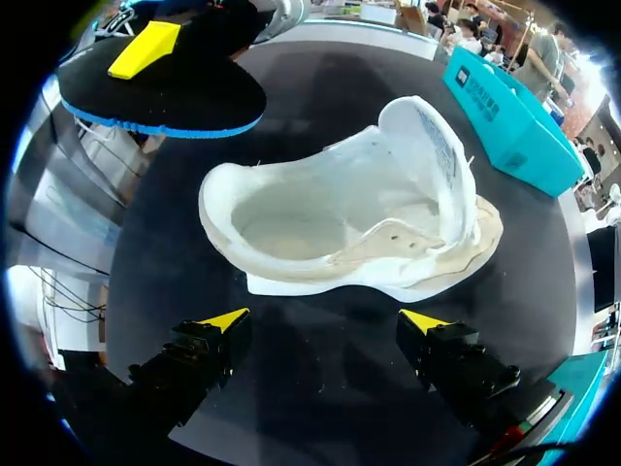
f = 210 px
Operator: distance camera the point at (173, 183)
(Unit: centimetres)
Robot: 24.3
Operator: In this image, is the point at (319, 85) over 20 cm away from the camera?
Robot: Yes
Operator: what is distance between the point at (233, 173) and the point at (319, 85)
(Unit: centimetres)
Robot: 35.1
